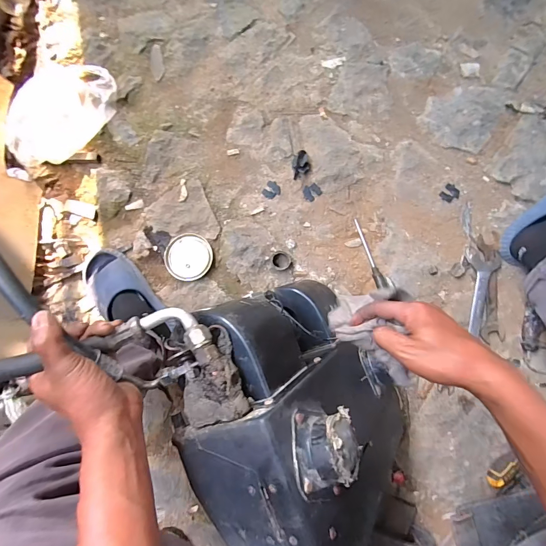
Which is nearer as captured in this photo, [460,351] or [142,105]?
[460,351]

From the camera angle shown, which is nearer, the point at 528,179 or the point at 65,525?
the point at 65,525

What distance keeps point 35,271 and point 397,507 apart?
91.1 centimetres

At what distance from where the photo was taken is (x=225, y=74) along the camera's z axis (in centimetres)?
79.1

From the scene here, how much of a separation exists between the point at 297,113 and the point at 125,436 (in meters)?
0.73

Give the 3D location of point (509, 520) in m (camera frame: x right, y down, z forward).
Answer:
(0.384, 0.401, 0.543)

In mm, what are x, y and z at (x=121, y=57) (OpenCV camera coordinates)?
(-373, -530, 823)

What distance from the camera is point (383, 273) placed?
2.376 feet

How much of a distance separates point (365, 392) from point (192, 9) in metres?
0.95

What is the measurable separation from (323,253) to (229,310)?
0.39m

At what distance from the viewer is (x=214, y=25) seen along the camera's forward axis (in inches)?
31.34

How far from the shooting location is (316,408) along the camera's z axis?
38.8cm

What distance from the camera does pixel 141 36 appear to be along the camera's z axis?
0.81m

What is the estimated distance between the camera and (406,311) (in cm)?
34.6

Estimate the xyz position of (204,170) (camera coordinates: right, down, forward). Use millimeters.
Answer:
(-158, -238, 778)

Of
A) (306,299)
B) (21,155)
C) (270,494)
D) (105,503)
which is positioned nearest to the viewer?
(105,503)

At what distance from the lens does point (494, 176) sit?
0.72 meters

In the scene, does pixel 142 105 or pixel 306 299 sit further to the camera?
pixel 142 105

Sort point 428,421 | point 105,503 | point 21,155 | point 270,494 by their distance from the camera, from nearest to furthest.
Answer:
point 105,503 → point 270,494 → point 428,421 → point 21,155

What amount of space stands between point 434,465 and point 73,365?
689 mm

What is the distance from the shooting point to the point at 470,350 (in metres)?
0.30

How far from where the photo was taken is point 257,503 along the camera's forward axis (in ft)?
1.08

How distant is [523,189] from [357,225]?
1.176 ft
